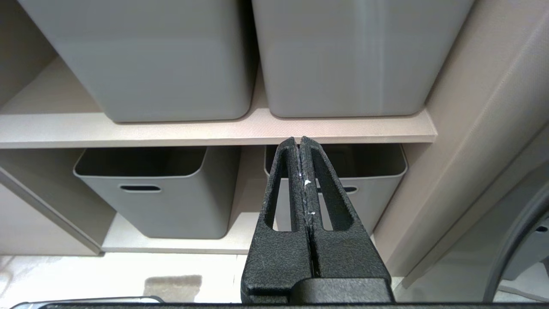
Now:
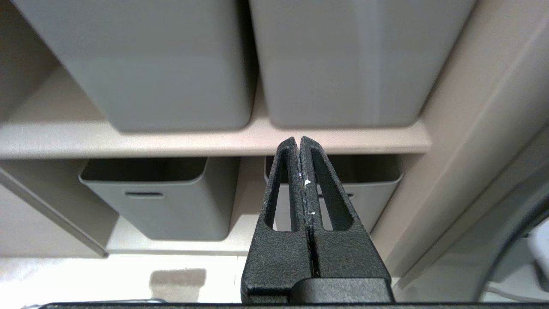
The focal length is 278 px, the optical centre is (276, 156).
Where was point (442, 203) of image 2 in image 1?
[449, 196]
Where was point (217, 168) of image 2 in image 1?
[216, 161]
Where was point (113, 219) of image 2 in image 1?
[110, 217]
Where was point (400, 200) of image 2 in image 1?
[404, 194]
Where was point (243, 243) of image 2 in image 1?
[242, 241]
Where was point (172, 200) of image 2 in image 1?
[169, 195]
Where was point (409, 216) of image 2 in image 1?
[414, 211]
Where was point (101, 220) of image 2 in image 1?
[98, 217]
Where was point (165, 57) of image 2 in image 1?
[161, 39]
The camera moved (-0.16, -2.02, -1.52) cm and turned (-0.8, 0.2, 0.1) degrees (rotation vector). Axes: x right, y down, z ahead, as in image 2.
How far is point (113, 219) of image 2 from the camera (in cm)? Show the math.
Same point in image 1: (110, 217)
Lens distortion: small
Corrected for the turn = (110, 217) rotated by (0.8, -0.2, -0.1) degrees = (109, 213)
Parallax in y = 213 − 219 = -6 px, too small to triangulate
Estimated depth ≈ 75.4 cm
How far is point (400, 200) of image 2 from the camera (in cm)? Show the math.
Same point in image 1: (404, 194)
Lens distortion: small
Corrected for the turn = (404, 194) rotated by (0.8, -0.2, -0.1) degrees = (403, 190)
Parallax in y = 190 − 200 = -10 px
Pixels from centre = 190 − 156 = 34 px
Depth = (focal length × move down − pixels from centre × move ahead) / parallax = (278 × (-2.02) − 34 × (-1.52)) / (-10) = (-561.56 − (-51.68)) / (-10) = -509.88 / (-10) = 51.0 cm
